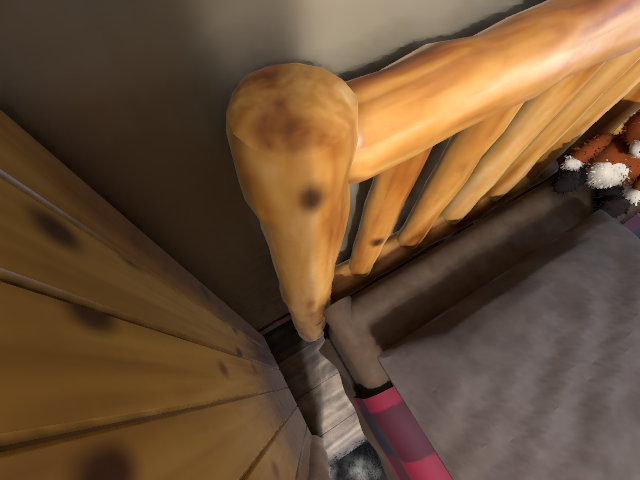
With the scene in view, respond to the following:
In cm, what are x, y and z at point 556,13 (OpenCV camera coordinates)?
(26.6, -25.4, 33.6)

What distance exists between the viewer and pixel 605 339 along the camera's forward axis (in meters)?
0.519

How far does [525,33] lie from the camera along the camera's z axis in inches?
12.76

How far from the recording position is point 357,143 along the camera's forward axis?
27.0cm

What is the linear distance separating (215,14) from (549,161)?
1.011 meters

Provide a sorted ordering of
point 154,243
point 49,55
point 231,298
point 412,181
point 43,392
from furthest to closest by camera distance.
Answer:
1. point 231,298
2. point 412,181
3. point 154,243
4. point 49,55
5. point 43,392

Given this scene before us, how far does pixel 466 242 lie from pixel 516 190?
378mm

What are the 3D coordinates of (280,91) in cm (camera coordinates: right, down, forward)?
(-3.3, -12.3, 24.9)

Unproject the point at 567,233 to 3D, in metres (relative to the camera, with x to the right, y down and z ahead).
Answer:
(0.557, -0.015, 0.674)

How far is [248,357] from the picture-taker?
2.125 ft

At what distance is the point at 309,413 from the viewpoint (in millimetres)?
1147

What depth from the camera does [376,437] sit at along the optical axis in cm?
70.0

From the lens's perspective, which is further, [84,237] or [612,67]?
[612,67]

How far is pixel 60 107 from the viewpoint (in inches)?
9.60

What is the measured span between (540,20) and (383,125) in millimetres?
231

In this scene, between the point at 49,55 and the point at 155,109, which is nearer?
the point at 49,55

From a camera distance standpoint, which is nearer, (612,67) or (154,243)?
(154,243)

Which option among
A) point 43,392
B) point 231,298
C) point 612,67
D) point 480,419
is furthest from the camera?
point 231,298

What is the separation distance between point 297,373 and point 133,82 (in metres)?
1.166

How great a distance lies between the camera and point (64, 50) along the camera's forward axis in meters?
0.217

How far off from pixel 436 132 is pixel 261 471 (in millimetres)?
428

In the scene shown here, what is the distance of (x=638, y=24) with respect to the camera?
37.6cm

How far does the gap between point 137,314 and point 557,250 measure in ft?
2.475
